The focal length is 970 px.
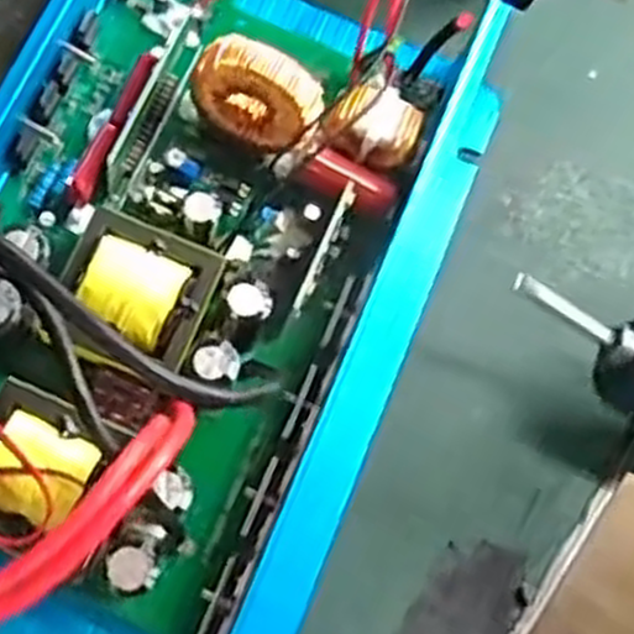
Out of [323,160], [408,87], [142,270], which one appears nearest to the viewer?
[142,270]

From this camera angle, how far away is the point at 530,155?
1.218 ft

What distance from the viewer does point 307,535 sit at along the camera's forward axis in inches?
13.03

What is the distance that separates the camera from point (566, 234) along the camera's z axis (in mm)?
370

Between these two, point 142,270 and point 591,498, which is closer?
point 142,270

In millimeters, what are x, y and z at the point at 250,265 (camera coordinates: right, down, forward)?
(-23, -18, 321)

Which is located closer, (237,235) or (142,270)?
(142,270)

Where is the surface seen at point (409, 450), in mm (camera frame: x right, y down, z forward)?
(30, 44, 340)

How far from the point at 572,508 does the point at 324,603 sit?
3.44 inches

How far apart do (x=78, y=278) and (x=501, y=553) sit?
0.164 meters

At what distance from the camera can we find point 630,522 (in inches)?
18.51

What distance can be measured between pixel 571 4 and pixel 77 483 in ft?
0.879

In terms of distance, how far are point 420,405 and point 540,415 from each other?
0.040 metres

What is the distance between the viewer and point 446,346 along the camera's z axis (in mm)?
349

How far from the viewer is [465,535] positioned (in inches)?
13.11

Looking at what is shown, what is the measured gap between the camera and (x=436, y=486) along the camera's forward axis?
0.337 meters

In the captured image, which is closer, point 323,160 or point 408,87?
point 323,160

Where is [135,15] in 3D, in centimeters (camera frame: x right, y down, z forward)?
(-6.6, -11.0, 34.0)

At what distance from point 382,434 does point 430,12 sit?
171 mm

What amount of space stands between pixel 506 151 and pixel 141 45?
140 millimetres

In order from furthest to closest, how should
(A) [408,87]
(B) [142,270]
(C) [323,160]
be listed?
(A) [408,87]
(C) [323,160]
(B) [142,270]

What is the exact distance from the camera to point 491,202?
0.367 m

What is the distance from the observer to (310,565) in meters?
0.328
